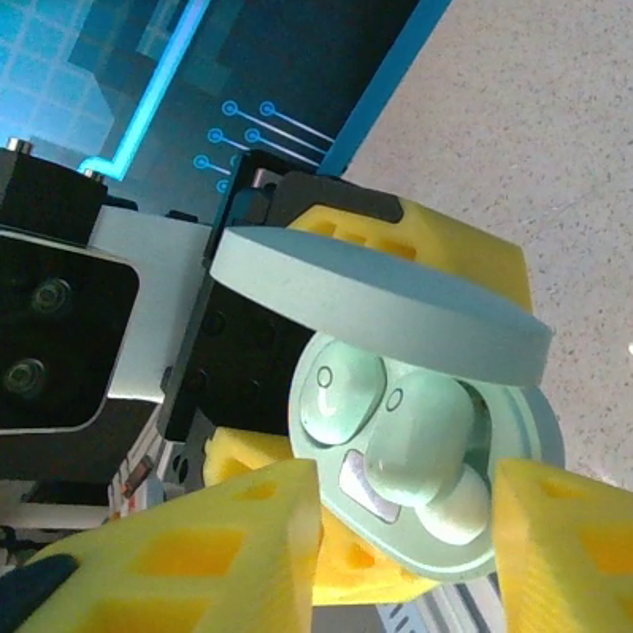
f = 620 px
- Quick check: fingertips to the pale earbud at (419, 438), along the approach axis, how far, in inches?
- 0.3in
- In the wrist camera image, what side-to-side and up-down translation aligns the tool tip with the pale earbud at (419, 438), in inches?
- 0.1in to the right / 0.1in up
